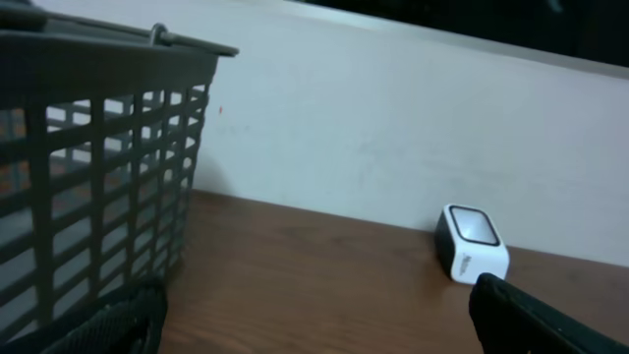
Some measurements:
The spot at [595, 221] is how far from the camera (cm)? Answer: about 64.7 cm
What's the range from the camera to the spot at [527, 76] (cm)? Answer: about 55.3 cm
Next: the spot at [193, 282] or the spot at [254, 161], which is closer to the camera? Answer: the spot at [193, 282]
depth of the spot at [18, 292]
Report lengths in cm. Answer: about 15.1 cm
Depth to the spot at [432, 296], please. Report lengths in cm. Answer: about 46.0 cm
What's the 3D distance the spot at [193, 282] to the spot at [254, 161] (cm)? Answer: about 27.4 cm
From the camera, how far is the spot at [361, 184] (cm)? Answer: about 62.6 cm
